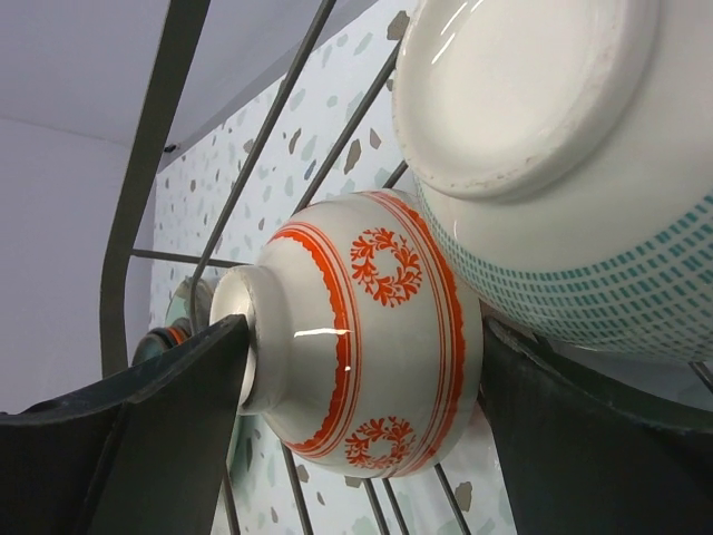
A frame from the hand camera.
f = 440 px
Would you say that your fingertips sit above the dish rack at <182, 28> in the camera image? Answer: No
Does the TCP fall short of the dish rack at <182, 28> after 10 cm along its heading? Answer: No
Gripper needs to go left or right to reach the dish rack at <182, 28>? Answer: Left
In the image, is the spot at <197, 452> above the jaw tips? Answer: No
